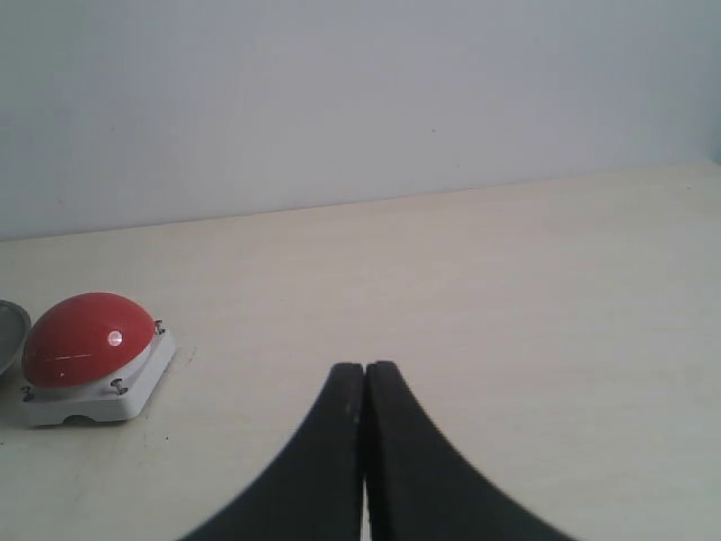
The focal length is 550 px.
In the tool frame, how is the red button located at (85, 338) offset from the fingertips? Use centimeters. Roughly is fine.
Left by 19 cm, then down by 12 cm, then forward by 24 cm
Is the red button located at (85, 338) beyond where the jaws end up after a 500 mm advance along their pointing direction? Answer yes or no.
No
